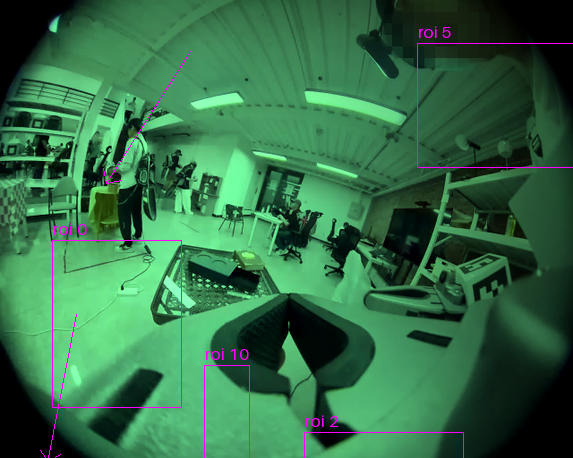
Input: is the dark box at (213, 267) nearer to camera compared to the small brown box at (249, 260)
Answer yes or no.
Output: Yes
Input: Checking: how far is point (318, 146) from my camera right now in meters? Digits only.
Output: 3.34
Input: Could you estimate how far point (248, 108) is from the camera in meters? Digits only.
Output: 2.26
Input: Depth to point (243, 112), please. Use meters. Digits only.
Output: 2.31
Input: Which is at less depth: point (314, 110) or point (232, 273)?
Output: point (232, 273)
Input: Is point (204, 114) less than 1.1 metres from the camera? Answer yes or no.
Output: No
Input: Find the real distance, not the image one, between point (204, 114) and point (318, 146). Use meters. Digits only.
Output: 3.16
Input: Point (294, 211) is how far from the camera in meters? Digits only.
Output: 2.83
